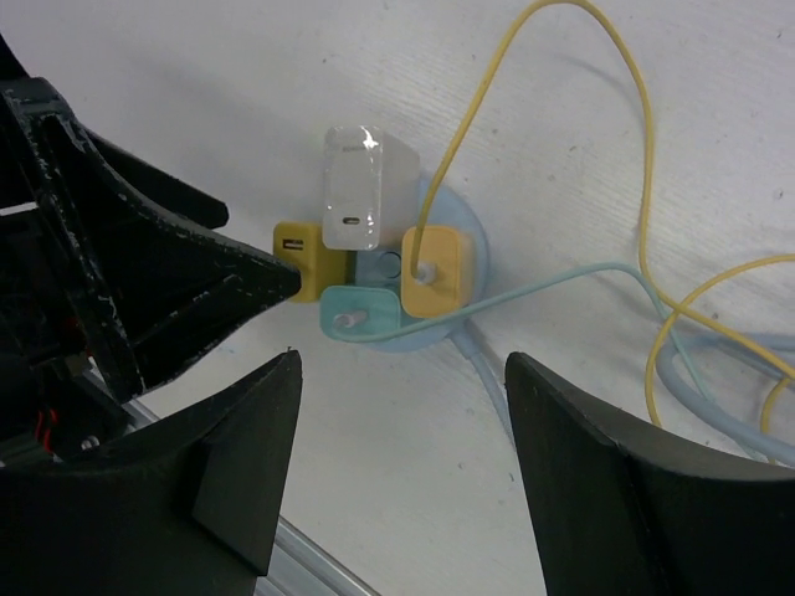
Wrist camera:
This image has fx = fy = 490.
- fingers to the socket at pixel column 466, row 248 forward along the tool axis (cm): 8.9
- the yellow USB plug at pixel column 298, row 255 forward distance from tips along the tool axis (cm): 9.1
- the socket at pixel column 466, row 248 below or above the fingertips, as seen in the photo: above
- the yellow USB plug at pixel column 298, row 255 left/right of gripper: left
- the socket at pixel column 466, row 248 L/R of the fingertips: right
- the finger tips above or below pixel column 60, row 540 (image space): above
